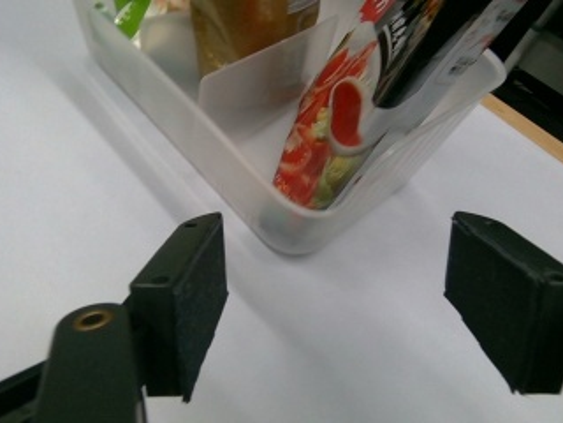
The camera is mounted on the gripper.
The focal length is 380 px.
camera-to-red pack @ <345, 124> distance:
15 cm
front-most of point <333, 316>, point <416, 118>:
Point <416, 118>
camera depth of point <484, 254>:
8 cm
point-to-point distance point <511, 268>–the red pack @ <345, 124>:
9 cm
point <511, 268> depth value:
7 cm
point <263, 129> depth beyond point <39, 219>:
7 cm
